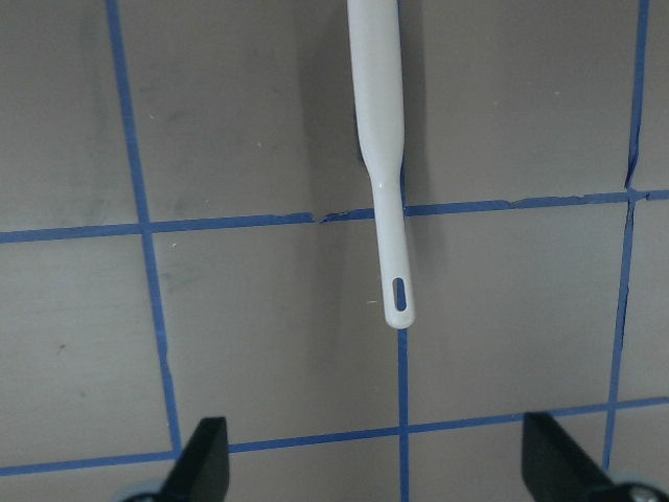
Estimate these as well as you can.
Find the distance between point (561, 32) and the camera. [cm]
44 cm

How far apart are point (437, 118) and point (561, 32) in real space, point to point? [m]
0.14 m

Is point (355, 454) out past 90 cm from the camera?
no

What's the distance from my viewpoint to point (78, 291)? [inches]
18 in

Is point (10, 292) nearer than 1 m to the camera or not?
yes

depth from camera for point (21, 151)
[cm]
42 cm

